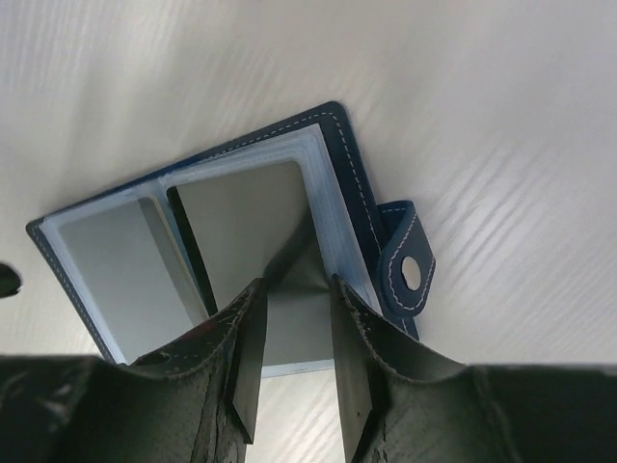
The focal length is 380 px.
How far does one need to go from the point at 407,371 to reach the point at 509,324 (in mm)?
101

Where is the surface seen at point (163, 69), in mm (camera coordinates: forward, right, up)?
(144, -56, 63)

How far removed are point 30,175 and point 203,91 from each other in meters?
0.100

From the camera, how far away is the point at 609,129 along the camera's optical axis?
11.6 centimetres

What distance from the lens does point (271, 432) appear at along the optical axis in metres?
0.191

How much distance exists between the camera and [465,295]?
0.144 m

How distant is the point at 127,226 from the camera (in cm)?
15.9

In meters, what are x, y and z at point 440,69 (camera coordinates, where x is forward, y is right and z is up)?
(0.122, 0.043, 0.054)

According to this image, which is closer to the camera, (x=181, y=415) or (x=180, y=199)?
(x=181, y=415)

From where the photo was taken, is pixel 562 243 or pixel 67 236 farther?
pixel 67 236

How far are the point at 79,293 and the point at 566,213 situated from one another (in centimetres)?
20.3

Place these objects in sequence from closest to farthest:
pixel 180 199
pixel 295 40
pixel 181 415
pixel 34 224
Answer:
1. pixel 181 415
2. pixel 295 40
3. pixel 180 199
4. pixel 34 224

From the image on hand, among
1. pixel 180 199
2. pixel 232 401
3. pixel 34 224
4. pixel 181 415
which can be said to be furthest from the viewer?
pixel 34 224

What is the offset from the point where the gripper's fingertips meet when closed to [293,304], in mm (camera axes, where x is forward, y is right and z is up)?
(12, -3, -9)

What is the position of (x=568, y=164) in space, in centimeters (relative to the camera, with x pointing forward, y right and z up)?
(12.2, 8.5, 2.3)

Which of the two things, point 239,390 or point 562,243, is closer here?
point 239,390

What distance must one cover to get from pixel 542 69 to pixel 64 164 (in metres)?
0.192

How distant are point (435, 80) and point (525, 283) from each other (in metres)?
0.079

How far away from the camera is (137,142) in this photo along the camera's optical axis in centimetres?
15.7

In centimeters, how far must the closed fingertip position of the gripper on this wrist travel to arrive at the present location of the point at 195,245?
4.7

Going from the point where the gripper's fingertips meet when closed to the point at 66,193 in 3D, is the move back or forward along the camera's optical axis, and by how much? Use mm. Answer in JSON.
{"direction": "forward", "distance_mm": 25}

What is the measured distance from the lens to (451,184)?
0.435ft

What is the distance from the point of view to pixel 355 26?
0.124m

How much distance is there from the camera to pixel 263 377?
0.177 meters

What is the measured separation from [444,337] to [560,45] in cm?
10.8

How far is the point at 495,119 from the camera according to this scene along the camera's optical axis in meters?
0.123

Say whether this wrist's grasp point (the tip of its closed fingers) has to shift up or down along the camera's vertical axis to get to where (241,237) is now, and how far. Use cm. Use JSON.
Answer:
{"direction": "up", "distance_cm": 1.9}
